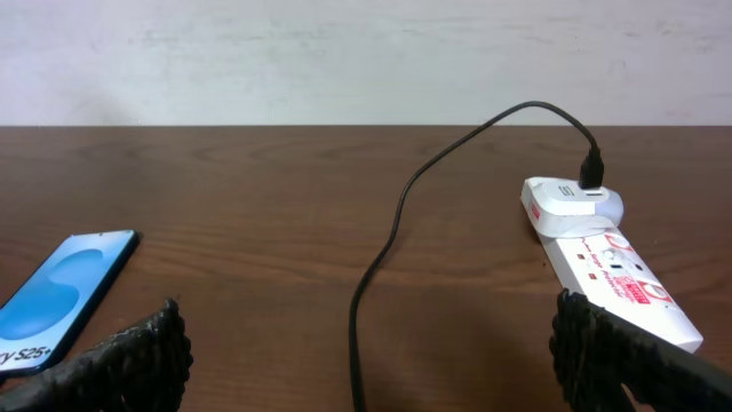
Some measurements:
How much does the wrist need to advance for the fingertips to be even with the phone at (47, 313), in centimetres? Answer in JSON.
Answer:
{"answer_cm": 16.0}
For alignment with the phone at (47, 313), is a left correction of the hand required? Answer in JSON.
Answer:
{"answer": true}
